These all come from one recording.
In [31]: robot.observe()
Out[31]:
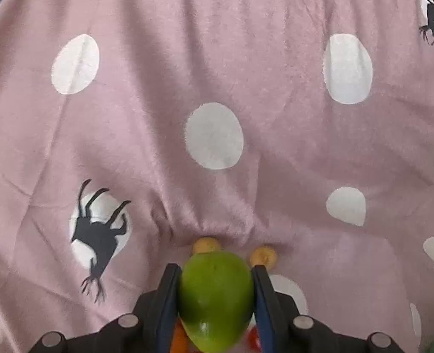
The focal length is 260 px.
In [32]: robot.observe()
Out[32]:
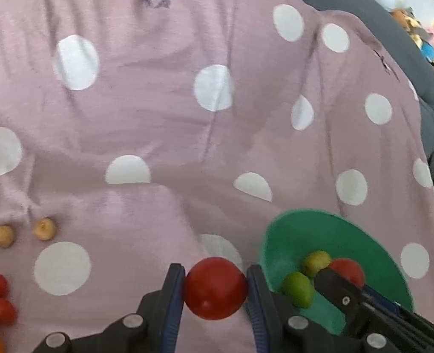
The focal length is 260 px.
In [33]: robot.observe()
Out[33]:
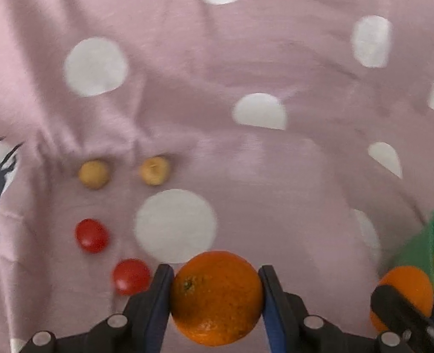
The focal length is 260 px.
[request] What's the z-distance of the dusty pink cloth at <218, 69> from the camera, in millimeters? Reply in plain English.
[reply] Estimated at 279 millimetres.
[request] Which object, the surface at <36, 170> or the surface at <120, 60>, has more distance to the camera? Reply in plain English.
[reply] I'd go with the surface at <120, 60>.
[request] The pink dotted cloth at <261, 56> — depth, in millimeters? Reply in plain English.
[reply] I'd say 268 millimetres.
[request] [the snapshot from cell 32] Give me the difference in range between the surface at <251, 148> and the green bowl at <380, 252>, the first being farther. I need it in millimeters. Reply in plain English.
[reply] The surface at <251, 148> sits 172 millimetres further back.
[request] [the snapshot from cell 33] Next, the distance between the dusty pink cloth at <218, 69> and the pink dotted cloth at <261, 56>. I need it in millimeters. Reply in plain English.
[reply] Somewhere around 50 millimetres.
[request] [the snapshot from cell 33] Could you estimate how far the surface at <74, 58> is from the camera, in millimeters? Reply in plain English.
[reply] 221 millimetres or so.
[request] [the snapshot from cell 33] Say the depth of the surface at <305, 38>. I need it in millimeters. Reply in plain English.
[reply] 251 millimetres, roughly.
